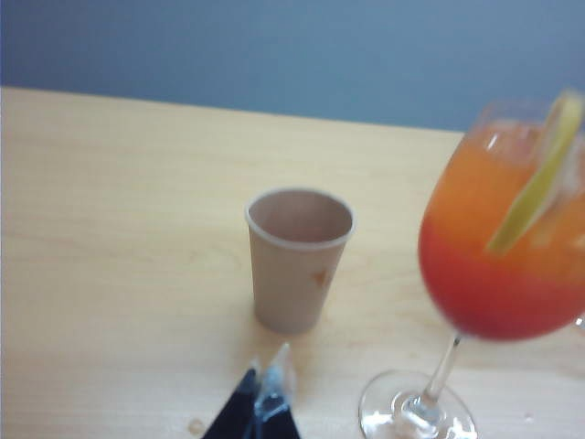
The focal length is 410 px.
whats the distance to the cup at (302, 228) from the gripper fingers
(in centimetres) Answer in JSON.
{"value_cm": 22.8}
